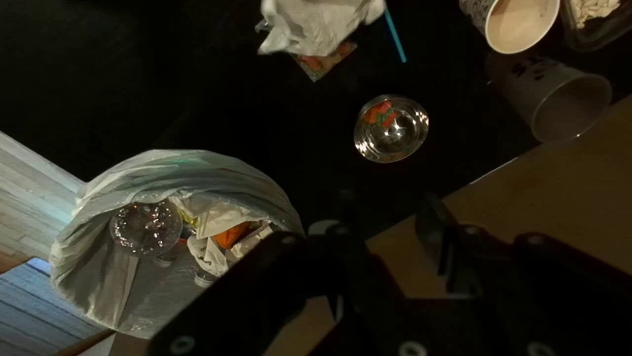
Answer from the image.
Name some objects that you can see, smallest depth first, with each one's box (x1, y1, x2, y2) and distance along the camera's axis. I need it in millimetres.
- orange wrapper: [214, 222, 249, 249]; 449 mm
- trash bin: [50, 150, 303, 339]; 473 mm
- white paper cup: [459, 0, 560, 54]; 485 mm
- white paper cup: [485, 52, 612, 142]; 516 mm
- clear plastic container: [560, 0, 632, 51]; 532 mm

